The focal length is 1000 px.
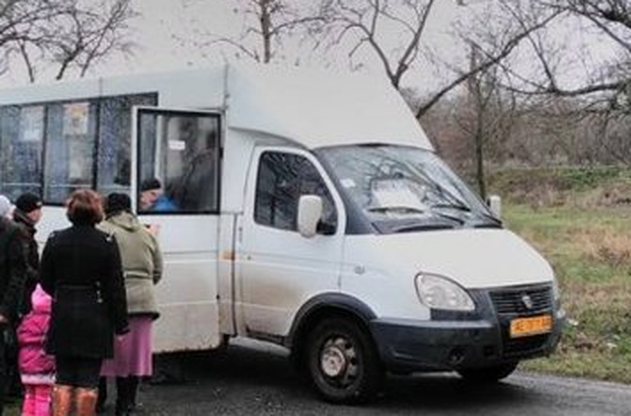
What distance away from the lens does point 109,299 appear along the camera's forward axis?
651 centimetres

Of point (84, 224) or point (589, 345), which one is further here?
point (589, 345)

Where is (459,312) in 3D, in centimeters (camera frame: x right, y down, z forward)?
(109, 79, 771)

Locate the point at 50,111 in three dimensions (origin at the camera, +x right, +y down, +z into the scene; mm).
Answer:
(-2794, -1026, 10423)

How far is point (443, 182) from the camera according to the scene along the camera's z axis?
908 cm

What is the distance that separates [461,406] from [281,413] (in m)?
1.51

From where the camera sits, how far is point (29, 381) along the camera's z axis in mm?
6832

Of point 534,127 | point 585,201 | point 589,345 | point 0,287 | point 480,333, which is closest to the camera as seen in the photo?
point 0,287

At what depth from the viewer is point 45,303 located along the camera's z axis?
6.95 m

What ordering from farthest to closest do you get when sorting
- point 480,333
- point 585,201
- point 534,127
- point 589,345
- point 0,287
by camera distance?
point 585,201
point 534,127
point 589,345
point 480,333
point 0,287

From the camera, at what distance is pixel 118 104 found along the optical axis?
9.72 metres

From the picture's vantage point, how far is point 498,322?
778 centimetres

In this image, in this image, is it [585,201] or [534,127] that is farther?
[585,201]

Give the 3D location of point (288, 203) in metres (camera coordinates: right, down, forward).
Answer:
(-0.23, -0.04, 8.68)

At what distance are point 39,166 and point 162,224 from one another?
7.85 ft

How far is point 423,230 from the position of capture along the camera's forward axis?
325 inches

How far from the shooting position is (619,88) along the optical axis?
38.6 ft

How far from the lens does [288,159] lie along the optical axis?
28.7 feet

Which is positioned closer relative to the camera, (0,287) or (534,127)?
(0,287)

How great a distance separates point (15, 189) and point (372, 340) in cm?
489

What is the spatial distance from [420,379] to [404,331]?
69.7 inches

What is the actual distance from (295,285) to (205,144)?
1.62 metres

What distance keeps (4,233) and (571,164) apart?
5462 cm
